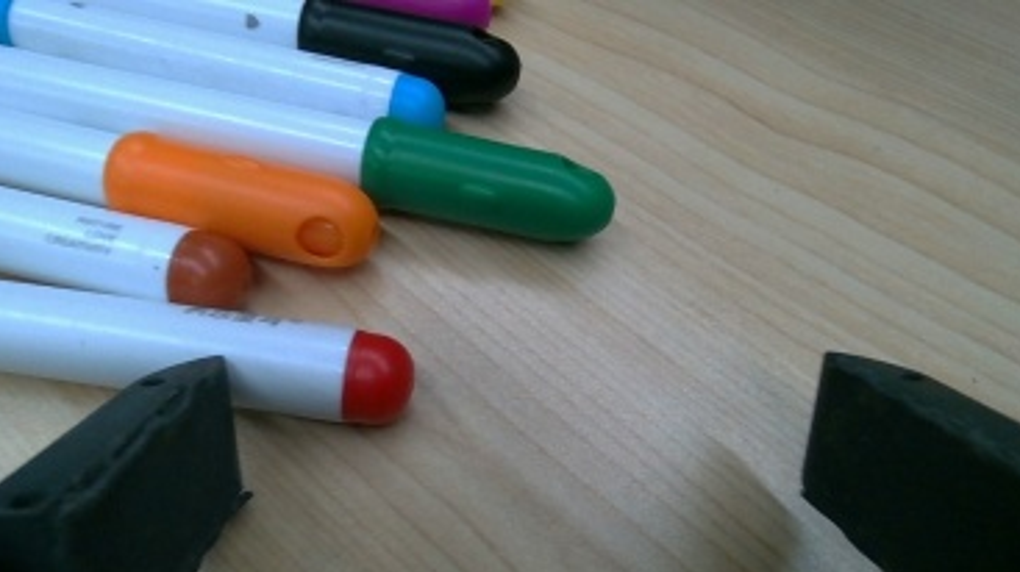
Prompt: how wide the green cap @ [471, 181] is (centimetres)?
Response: 1.6 cm

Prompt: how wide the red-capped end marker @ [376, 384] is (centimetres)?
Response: 1.1 cm

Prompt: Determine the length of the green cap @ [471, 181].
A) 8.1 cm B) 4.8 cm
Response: B

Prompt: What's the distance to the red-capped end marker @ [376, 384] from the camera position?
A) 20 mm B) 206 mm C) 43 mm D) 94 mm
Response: D

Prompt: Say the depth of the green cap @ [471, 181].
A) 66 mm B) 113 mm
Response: B

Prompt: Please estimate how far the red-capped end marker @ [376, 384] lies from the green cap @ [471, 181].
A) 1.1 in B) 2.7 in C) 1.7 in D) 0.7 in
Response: C

